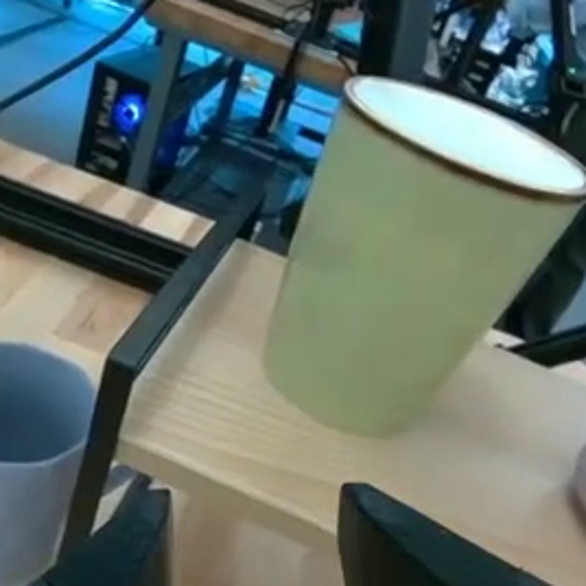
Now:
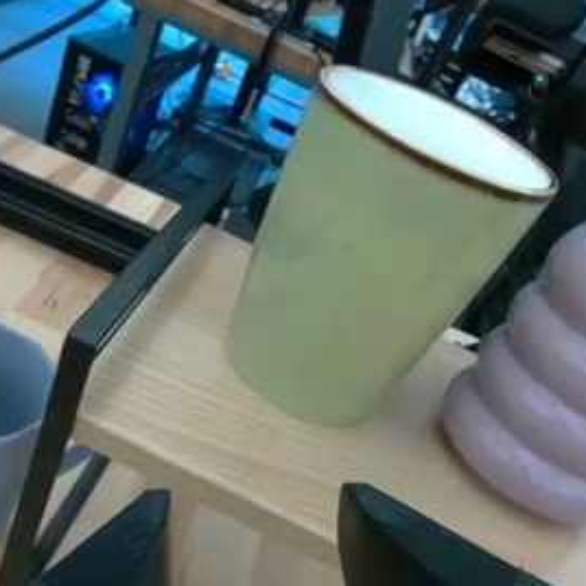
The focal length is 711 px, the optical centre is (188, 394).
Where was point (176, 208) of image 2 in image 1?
[209, 224]
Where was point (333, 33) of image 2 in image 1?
[356, 40]
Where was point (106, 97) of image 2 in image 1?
[134, 117]
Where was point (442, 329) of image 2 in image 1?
[483, 331]
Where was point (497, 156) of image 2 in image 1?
[529, 157]
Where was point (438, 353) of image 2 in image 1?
[479, 357]
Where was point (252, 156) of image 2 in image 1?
[281, 166]
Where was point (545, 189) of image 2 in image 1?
[580, 187]
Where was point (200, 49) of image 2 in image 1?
[225, 64]
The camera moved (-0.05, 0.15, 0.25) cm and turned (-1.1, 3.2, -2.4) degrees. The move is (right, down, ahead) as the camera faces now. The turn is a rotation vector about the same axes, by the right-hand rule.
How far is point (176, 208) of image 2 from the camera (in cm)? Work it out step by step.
Match in image 1: (209, 224)
Lens distortion: small
Without the rotation = (209, 224) rotated by (1.1, -3.2, 2.4) degrees = (177, 210)
Parallax in y = 210 - 208 = 2 px, too small to triangulate
Depth by eye: about 76.8 cm
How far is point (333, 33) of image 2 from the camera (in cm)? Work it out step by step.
Match in image 1: (356, 40)
Lens distortion: small
Without the rotation = (356, 40) rotated by (1.1, -3.2, 2.4) degrees = (331, 34)
Parallax in x = 331 - 333 = -2 px, too small to triangulate
Depth by eye: about 176.6 cm
